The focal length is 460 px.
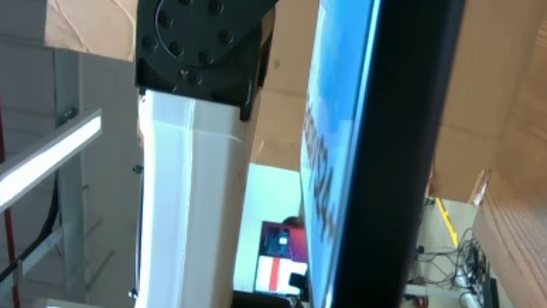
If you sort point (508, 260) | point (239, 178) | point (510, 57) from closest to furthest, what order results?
1. point (239, 178)
2. point (508, 260)
3. point (510, 57)

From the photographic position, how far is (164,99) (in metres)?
0.248

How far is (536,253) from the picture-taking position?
63.3 centimetres

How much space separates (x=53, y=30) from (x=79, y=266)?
367.0 cm

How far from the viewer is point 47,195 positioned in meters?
3.794

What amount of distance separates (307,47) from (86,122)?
3.111 m

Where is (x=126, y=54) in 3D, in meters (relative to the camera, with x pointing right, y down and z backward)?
(-0.246, -0.170, -0.834)

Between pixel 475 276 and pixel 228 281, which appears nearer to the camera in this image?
pixel 228 281

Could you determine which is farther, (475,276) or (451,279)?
(451,279)

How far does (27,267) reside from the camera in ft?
11.826

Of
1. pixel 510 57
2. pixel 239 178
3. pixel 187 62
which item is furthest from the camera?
pixel 510 57

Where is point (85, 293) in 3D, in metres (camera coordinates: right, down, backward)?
(-1.652, 1.246, -4.328)

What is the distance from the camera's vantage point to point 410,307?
11.004 feet

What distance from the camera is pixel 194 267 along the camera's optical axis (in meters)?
0.287

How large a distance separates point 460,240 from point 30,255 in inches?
124.02

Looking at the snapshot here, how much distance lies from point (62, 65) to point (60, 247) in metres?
1.429

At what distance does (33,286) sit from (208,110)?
425.9cm

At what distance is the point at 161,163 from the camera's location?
10.37 inches

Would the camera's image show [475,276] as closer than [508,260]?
No

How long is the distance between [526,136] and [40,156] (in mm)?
3022

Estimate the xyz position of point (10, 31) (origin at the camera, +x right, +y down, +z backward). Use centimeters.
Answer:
(-178.7, -84.0, -347.5)

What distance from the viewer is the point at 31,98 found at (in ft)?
11.930

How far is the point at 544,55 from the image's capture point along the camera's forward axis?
71.0cm
